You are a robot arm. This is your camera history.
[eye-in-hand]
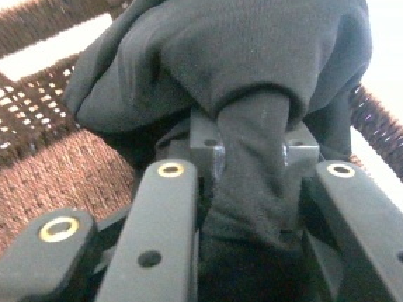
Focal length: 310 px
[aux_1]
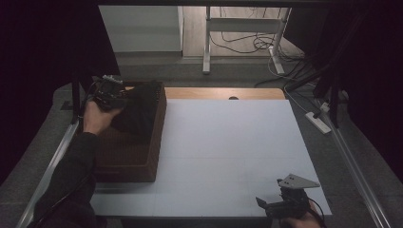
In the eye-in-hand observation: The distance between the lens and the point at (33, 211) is 0.247 m.
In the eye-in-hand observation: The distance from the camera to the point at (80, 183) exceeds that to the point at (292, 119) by 0.159 m.
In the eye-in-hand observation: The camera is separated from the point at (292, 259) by 0.084 m.
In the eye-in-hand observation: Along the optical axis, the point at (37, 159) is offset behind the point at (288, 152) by 0.178 m.
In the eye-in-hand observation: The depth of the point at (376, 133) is 0.160 m.
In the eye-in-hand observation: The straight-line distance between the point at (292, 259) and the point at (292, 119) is 0.043 m.
